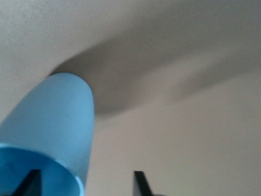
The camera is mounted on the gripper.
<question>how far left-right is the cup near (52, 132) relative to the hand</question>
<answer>Left by 0.020 m</answer>
